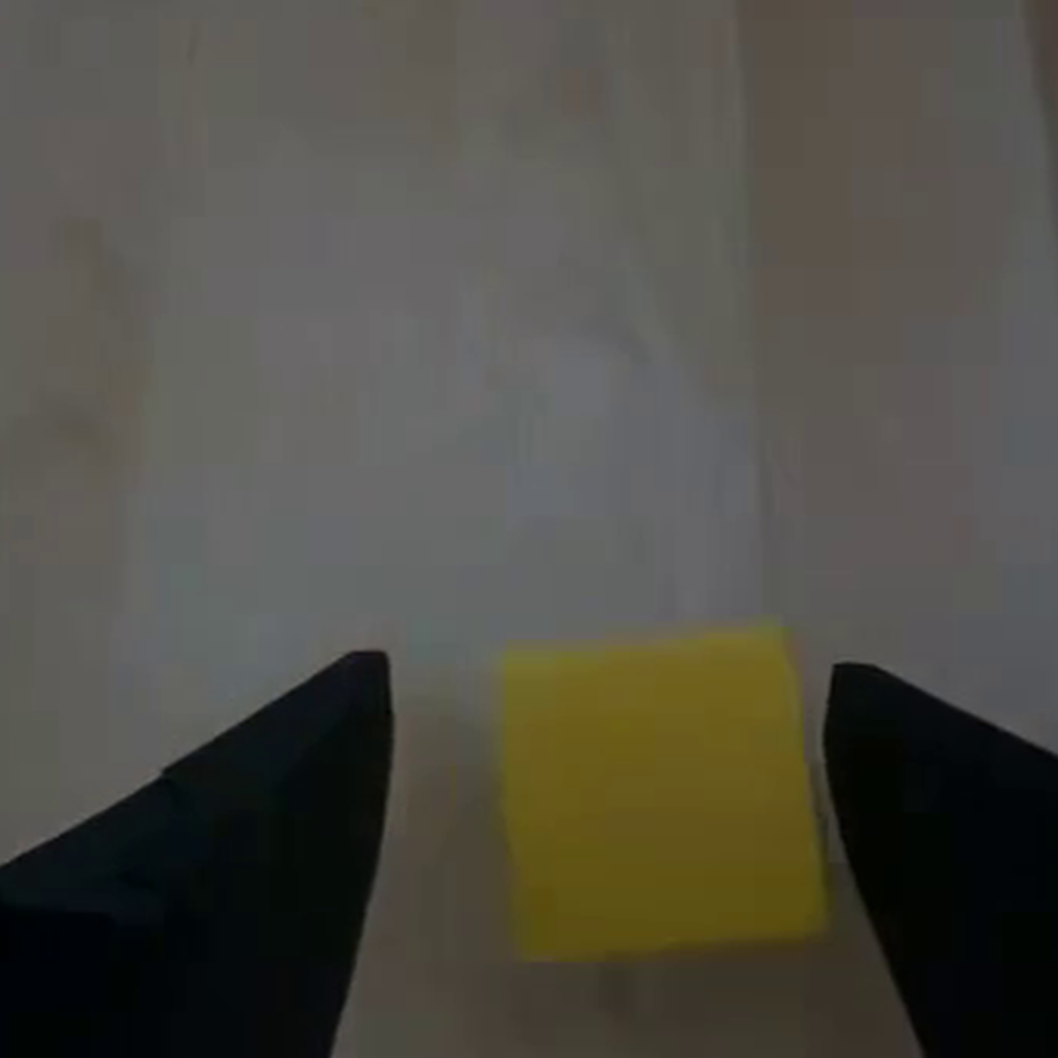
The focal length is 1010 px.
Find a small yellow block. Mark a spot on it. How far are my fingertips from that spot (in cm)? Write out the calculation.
Where the fingertips would meet: pixel (612, 703), depth ≈ 10.9 cm
Small yellow block: pixel (653, 764), depth ≈ 9.5 cm
Ahead = object depth - fingertip depth = 9.5 - 10.9 = -1.4 cm
Right of the fingertips ≈ 0.3 cm
Down from the fingertips ≈ 0.4 cm
Distance = √(ahead² + right² + down²) = √((-1.4)² + 0.3² + 0.4²) = 1.5 cm
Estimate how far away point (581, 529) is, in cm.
13.1
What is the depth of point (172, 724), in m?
0.127
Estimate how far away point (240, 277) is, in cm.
14.1
